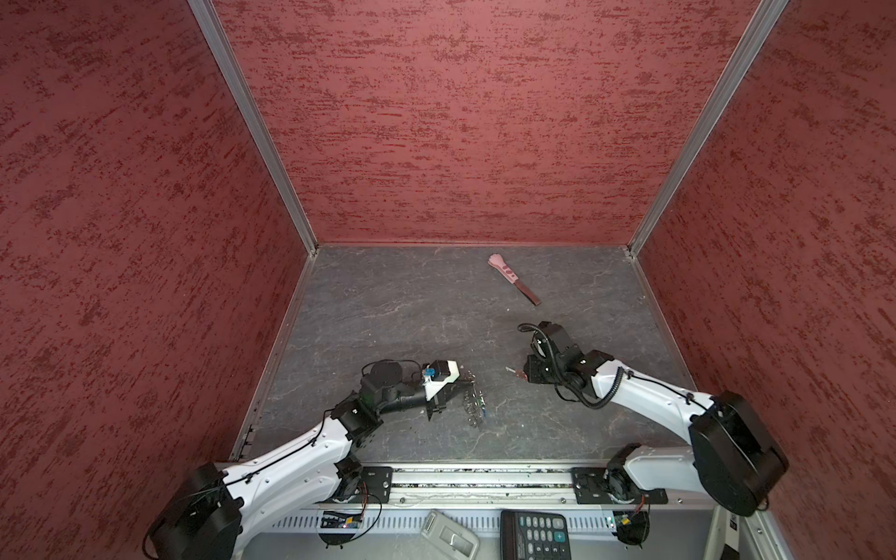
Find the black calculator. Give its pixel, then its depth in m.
(524, 535), 0.676 m
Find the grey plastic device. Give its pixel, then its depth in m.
(456, 539), 0.683 m
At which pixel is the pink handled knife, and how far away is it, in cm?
(495, 260), 115.3 cm
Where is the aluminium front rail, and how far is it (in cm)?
(415, 486), 76.4 cm
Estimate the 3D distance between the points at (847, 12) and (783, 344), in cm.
61.6
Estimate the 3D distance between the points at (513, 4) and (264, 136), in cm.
71.2
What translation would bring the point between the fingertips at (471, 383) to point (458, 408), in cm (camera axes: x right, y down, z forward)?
-2.8, 10.9, 14.4
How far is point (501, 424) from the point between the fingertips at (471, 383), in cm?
19.9
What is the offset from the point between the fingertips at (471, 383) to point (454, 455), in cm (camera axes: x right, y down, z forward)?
-3.6, 19.4, 7.8
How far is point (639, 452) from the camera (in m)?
0.648
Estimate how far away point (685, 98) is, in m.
0.879
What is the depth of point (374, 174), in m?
1.044
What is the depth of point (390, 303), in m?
1.080
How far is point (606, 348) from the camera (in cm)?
98.4
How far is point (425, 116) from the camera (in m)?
0.902
